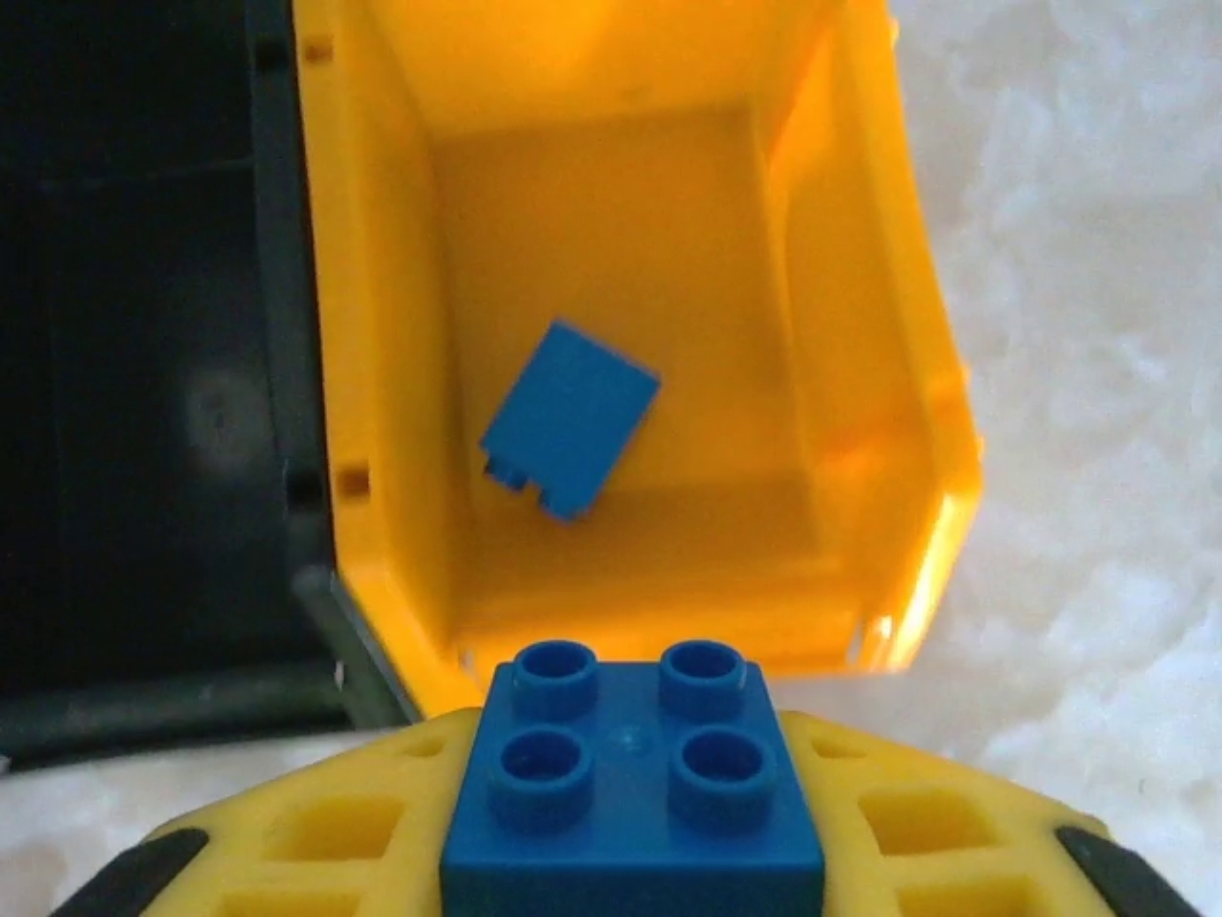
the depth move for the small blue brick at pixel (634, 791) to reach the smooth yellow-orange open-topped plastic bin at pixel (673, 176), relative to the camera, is farther
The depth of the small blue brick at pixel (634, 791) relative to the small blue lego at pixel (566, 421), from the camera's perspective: closer.
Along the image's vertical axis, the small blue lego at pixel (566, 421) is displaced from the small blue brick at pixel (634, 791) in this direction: up.
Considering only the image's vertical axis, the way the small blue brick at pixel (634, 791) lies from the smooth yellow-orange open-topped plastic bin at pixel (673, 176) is down.
